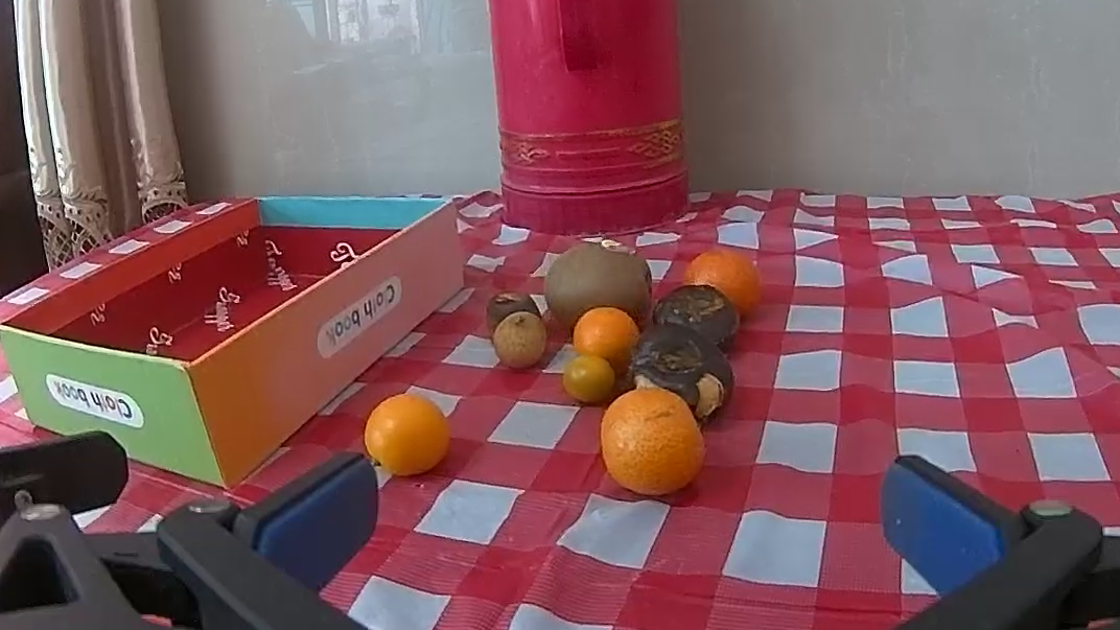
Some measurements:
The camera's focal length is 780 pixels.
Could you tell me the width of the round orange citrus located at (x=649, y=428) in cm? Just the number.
3.5

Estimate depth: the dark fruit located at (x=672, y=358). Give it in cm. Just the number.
32.1

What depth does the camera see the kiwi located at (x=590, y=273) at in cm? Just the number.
40.5

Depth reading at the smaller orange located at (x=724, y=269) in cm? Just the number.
40.4

